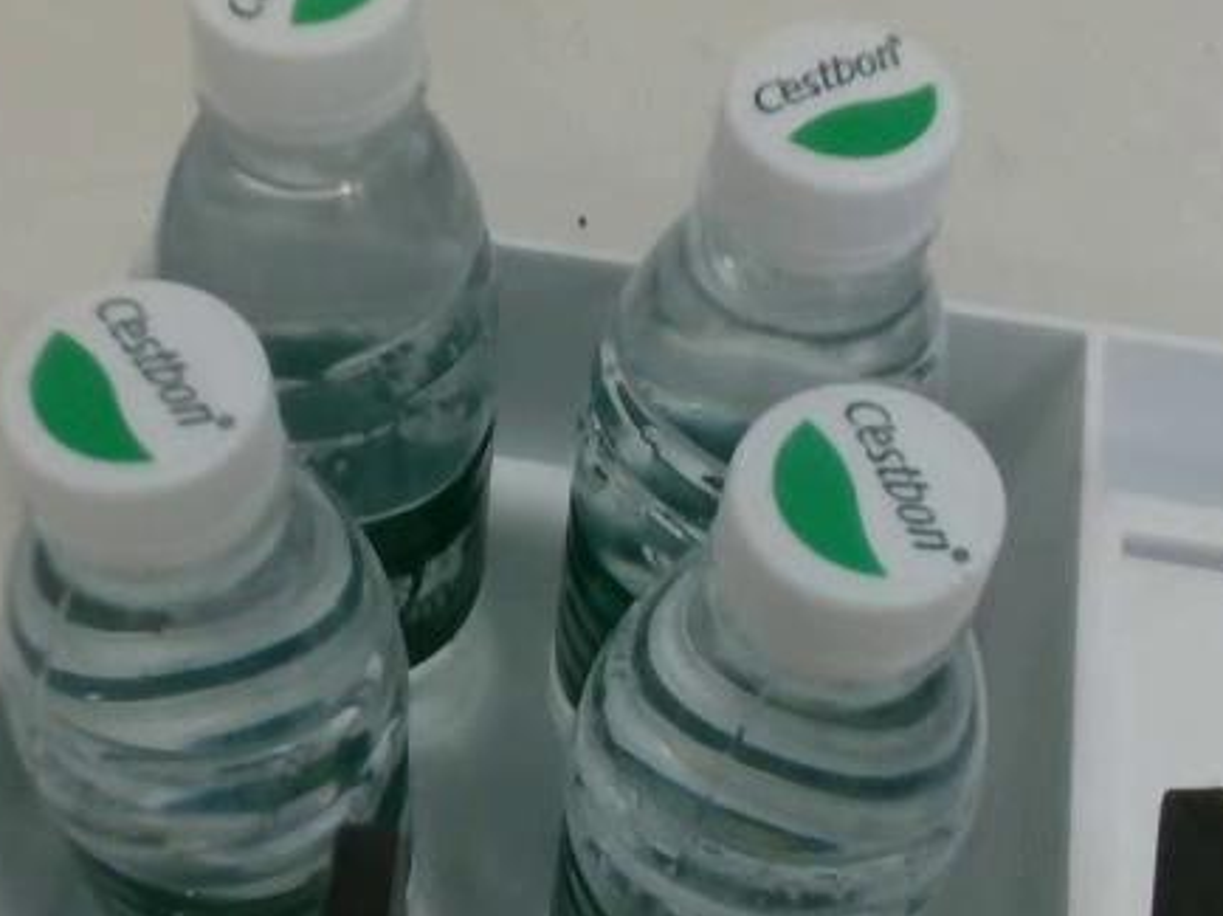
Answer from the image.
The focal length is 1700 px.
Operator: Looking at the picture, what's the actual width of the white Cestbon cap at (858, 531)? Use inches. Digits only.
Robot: 1.2
